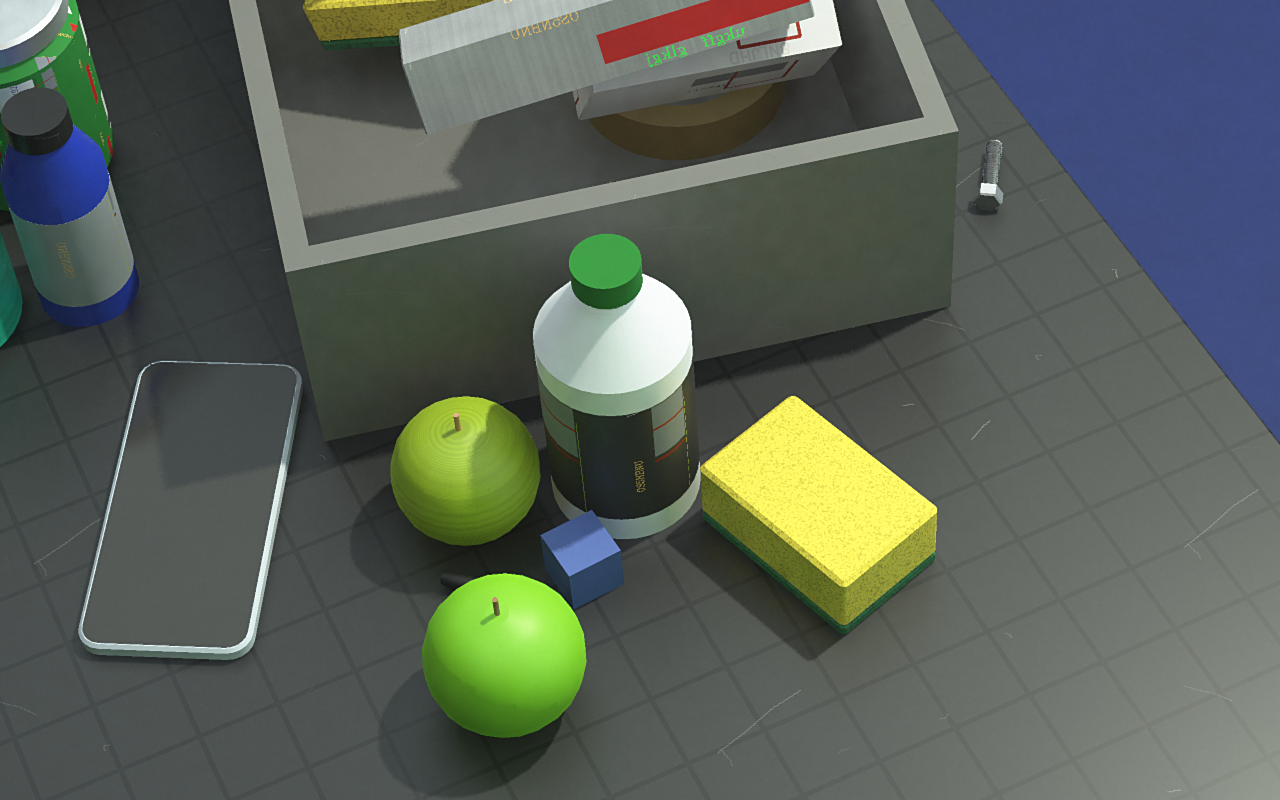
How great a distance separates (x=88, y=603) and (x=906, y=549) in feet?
1.181

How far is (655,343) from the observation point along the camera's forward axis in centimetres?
122.6

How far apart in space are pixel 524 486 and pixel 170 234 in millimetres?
265

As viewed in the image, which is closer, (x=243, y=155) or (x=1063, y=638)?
(x=1063, y=638)

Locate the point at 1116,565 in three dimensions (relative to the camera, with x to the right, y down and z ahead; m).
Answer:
(0.209, 0.073, 1.285)

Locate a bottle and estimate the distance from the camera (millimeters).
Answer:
(65, 212), 1340 millimeters

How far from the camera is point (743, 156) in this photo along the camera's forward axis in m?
1.284

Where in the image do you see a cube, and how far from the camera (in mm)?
(582, 559), 1272 mm

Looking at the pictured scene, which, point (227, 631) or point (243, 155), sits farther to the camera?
point (243, 155)

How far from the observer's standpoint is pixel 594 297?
1207 millimetres

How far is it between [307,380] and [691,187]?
22.0 centimetres

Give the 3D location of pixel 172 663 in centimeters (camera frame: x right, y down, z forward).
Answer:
(-20.4, 11.5, 128.1)

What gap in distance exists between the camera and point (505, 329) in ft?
4.330

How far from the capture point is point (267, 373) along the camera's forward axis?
136.8 cm

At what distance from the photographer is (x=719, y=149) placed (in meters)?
1.442

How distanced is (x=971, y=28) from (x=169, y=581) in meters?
1.427

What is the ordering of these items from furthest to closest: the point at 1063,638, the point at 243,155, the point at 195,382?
the point at 243,155 → the point at 195,382 → the point at 1063,638

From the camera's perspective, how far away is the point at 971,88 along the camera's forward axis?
146.7 cm

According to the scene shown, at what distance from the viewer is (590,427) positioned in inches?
49.09
